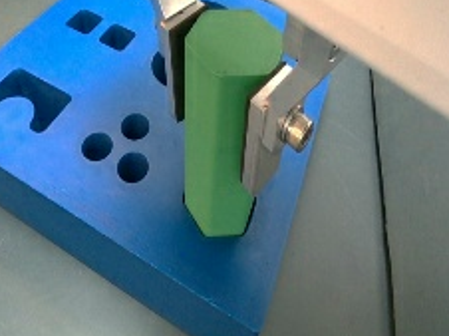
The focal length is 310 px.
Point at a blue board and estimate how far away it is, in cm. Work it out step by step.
Pixel: (68, 126)
Opposite edges: (19, 33), (267, 308)
Span in pixels = √((267 - 19)² + (308 - 33)²) = 370 px
Physical span ≈ 23.1 cm
Distance from the camera = focal length × physical span / span in pixels = 310 × 23.1 / 370 = 19.4 cm
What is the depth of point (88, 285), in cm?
20.2
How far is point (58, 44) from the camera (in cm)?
23.2
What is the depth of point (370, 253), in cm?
23.3
